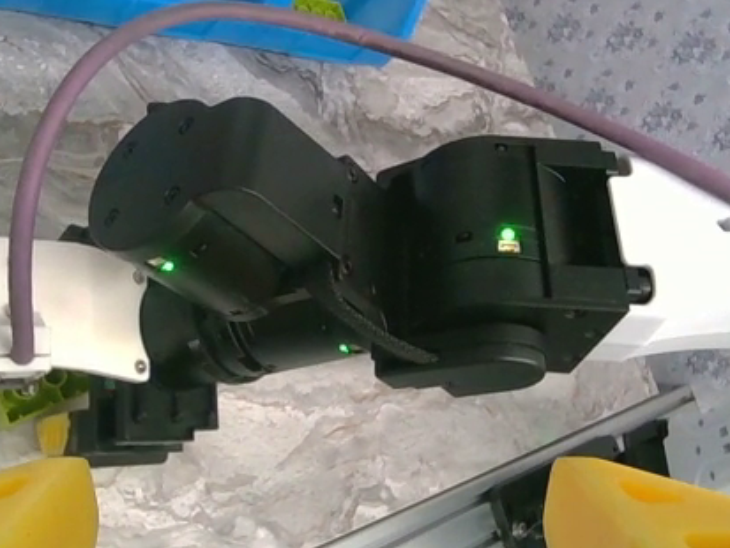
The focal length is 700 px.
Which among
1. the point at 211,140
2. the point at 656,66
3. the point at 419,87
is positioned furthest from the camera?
the point at 656,66

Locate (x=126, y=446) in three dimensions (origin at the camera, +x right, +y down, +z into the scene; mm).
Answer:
(-104, 75, 299)

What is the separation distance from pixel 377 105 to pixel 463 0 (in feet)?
0.925

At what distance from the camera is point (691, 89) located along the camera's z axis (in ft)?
2.743

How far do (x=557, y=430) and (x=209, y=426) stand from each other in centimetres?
43.0

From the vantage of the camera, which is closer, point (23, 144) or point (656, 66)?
point (23, 144)

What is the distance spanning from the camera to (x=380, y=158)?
24.88 inches

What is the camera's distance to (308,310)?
254 millimetres

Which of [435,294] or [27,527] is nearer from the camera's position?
[27,527]

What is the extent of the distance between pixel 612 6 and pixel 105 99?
697mm

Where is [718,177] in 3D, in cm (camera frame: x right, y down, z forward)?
(11.8, -3.3, 24.0)

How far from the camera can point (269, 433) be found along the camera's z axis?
457mm

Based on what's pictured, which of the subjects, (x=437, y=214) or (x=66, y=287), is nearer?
(x=437, y=214)

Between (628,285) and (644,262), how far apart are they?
12 millimetres

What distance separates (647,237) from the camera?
0.232 meters

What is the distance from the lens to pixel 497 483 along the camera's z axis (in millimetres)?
585

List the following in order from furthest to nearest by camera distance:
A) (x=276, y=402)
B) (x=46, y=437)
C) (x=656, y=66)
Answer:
(x=656, y=66)
(x=276, y=402)
(x=46, y=437)

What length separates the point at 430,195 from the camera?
24.2 cm

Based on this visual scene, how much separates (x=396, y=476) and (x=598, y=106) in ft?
2.002

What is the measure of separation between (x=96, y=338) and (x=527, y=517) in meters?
0.419

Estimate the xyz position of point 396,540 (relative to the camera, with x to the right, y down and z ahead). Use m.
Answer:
(0.021, 0.185, 0.496)

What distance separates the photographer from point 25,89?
41.9 cm

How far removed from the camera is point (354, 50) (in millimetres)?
590
